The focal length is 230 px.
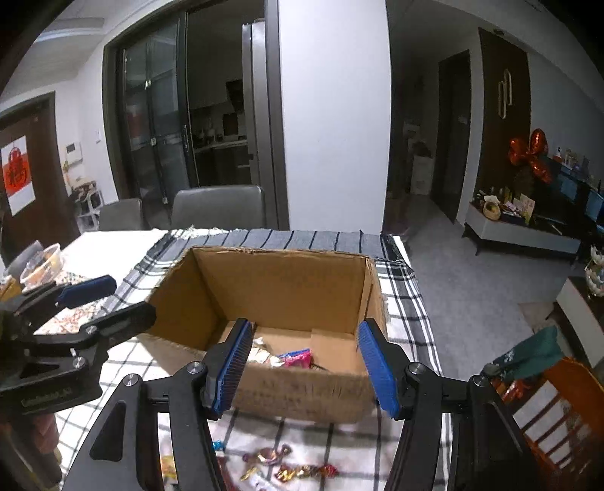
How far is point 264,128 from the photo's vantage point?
4.197 feet

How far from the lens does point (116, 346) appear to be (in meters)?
0.309

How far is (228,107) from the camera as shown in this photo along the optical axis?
9.877 ft

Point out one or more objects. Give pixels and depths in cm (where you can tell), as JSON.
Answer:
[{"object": "food tub", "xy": [43, 262]}, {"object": "cloth", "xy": [408, 313], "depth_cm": 37.6}, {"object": "open box", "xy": [286, 298], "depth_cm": 31.0}]

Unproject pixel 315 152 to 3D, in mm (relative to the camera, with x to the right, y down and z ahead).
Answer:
(52, -608, 1222)

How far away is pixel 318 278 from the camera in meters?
0.282

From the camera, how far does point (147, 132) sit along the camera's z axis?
1313mm

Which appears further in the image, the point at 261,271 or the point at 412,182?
the point at 412,182

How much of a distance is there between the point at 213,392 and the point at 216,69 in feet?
13.453

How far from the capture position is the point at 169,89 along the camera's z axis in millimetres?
1106

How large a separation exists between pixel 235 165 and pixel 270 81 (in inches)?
94.91

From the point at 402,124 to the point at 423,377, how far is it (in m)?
3.788

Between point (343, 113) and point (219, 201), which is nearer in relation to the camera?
point (219, 201)

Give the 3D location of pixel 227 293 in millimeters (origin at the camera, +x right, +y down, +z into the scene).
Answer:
(-113, 48, 323)

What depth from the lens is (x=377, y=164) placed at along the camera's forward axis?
47.46 inches

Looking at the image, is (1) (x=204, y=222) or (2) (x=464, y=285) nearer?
(1) (x=204, y=222)

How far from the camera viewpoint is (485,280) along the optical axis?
4.952ft

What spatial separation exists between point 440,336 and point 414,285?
39.93 inches
